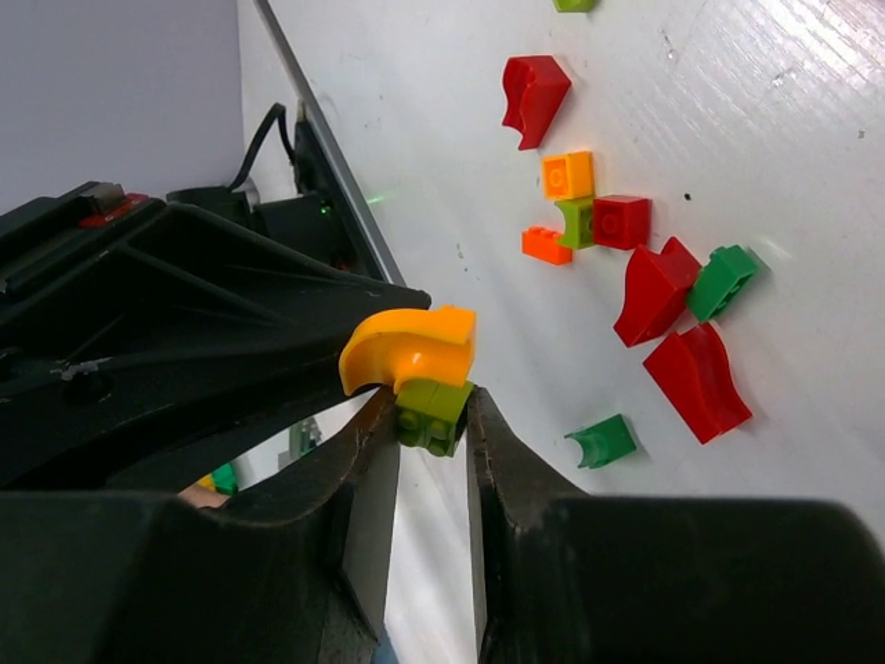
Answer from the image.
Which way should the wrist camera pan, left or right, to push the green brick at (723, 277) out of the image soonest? Left.
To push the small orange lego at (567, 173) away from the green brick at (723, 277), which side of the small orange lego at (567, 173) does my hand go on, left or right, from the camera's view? Right.
